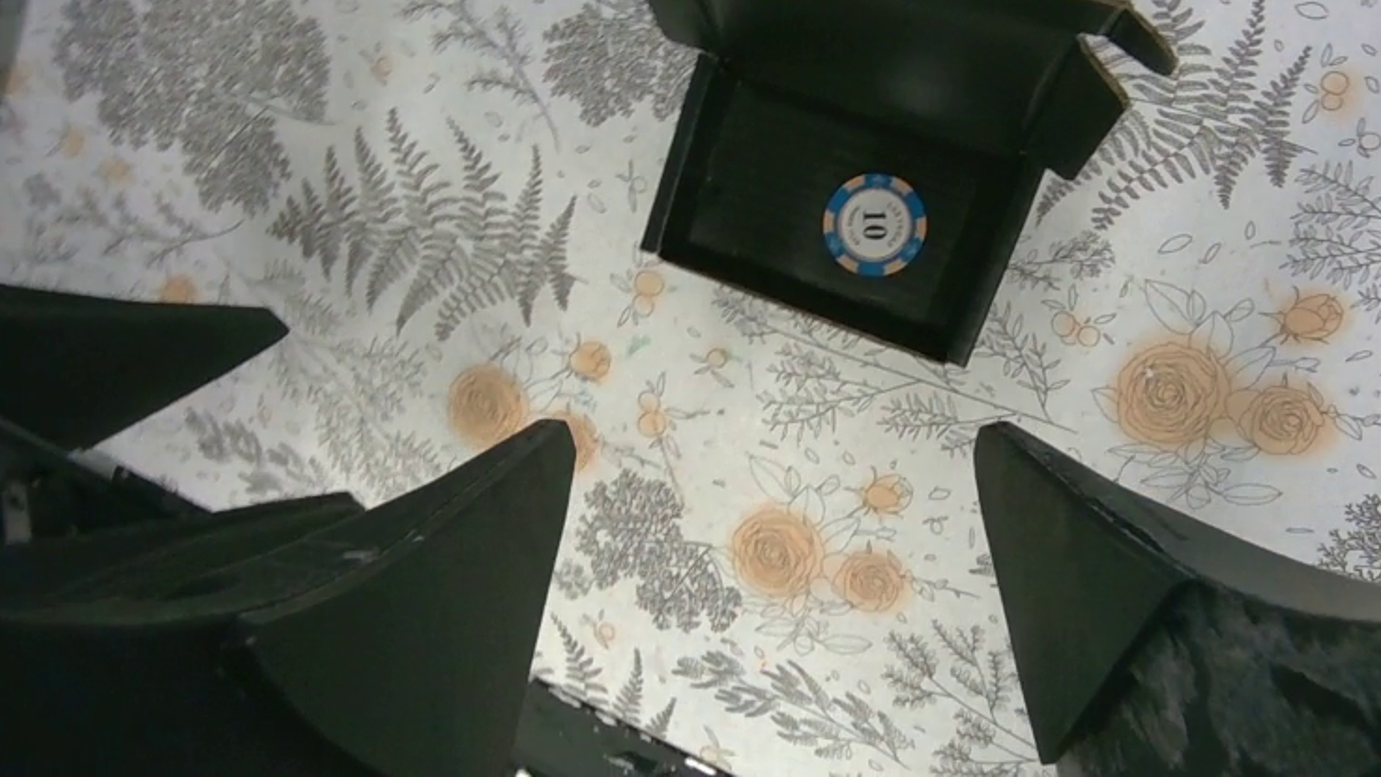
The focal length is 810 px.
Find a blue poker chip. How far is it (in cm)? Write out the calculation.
Pixel: (876, 223)
Edge pixels: (824, 224), (927, 224)
Span in the image = 927 − 824 = 103 px
True span ≈ 4.0 cm
Distance from the camera = focal length × true span ÷ span in the image = 810 × 4.0 ÷ 103 = 31.5 cm
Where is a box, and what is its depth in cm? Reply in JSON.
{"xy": [904, 85], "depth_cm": 26.7}
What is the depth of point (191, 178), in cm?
38.6
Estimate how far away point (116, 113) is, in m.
0.390
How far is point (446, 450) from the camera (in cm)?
37.6
